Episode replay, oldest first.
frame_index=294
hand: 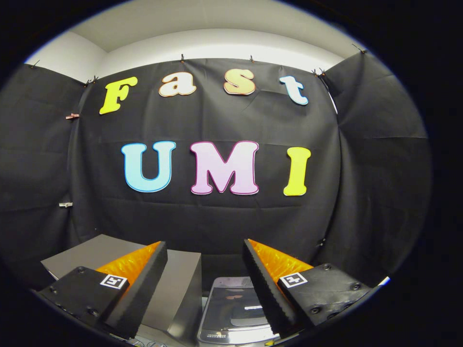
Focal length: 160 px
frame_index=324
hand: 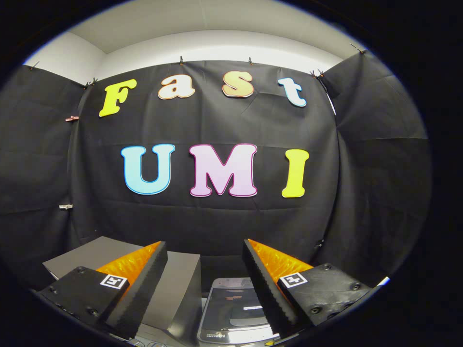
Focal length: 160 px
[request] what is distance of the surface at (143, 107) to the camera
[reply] roughly 67.7 cm
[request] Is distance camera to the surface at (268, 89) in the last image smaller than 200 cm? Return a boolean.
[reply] true
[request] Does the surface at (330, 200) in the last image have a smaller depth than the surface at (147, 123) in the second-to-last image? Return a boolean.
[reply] false
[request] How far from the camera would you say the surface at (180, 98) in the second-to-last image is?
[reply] roughly 68.6 cm
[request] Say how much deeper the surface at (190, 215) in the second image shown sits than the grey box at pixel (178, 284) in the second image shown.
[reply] roughly 42.9 cm
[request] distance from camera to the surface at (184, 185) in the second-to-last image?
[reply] roughly 70.2 cm
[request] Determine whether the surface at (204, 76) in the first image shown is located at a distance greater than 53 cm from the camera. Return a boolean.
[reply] true
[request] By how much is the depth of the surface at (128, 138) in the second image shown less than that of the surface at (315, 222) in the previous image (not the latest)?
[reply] 12.1 cm
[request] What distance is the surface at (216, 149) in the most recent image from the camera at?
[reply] roughly 71.9 cm
